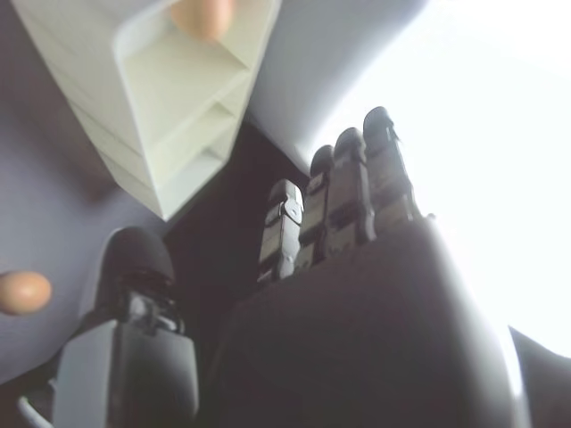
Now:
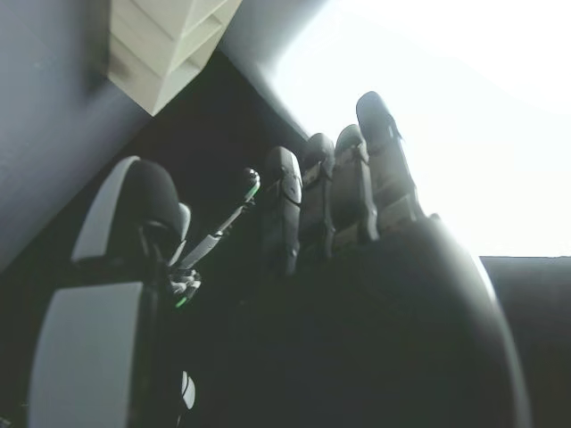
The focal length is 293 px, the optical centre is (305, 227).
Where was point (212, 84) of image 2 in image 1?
[255, 162]
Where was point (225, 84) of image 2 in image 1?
[267, 161]
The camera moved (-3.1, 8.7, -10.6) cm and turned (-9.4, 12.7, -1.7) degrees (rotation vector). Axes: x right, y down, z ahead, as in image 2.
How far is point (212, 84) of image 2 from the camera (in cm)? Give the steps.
In image 1: (255, 162)
Lens distortion: small
With the camera's turn undone = (255, 162) rotated by (9.4, -12.7, 1.7) degrees = (182, 100)
Disparity in x = 182 - 212 = -30 px
Pixels from centre = 182 - 305 = -123 px
Depth = (focal length * move right - pixels from centre * move ahead) / disparity = (293 * (-3.1) - (-123) * (-10.6)) / (-30) = (-908.3 - 1303.8) / (-30) = -2212.1 / (-30) = 73.7 cm
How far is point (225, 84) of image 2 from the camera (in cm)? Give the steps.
In image 1: (267, 161)
Lens distortion: small
With the camera's turn undone = (267, 161) rotated by (9.4, -12.7, 1.7) degrees = (197, 100)
Disparity in x = 197 - 225 = -28 px
Pixels from centre = 197 - 305 = -108 px
Depth = (focal length * move right - pixels from centre * move ahead) / disparity = (293 * (-3.1) - (-108) * (-10.6)) / (-28) = (-908.3 - 1144.8) / (-28) = -2053.1 / (-28) = 73.3 cm
